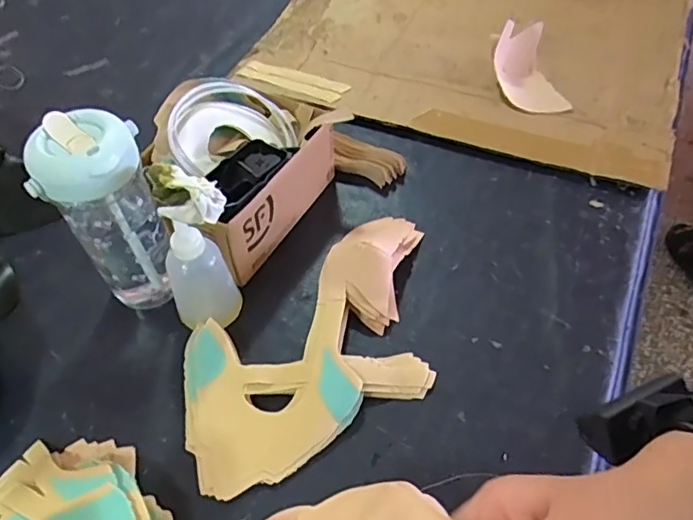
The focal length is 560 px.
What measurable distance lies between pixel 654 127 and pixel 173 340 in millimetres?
658

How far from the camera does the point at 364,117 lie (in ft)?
2.582

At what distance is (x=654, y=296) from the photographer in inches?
59.37

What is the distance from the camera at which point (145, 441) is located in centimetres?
52.1

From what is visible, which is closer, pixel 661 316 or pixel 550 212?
pixel 550 212

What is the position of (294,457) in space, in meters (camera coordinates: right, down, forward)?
(-0.046, 0.178, 0.500)

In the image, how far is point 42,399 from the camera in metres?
0.547

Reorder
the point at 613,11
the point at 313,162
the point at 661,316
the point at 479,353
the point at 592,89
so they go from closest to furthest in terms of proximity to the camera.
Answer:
the point at 479,353
the point at 313,162
the point at 592,89
the point at 613,11
the point at 661,316

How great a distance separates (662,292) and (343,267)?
127.8 centimetres

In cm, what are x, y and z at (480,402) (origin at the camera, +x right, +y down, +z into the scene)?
(12.8, 13.6, 53.1)

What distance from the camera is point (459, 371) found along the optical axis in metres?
0.553

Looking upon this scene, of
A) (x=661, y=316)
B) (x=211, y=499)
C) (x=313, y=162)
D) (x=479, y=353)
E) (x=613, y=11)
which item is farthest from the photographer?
(x=661, y=316)

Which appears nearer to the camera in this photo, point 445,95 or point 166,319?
point 166,319

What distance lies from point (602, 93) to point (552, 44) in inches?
4.85

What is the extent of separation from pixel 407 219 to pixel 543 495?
1.433 feet

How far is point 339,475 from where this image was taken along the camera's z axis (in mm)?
496

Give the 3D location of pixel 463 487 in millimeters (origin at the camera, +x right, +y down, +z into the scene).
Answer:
(102, 199, 485)

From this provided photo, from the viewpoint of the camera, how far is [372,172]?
0.713 metres

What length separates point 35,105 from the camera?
846mm

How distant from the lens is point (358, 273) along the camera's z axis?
0.581 meters

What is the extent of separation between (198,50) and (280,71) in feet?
0.513

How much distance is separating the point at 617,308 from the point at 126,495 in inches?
19.95

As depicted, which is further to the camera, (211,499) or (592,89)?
(592,89)
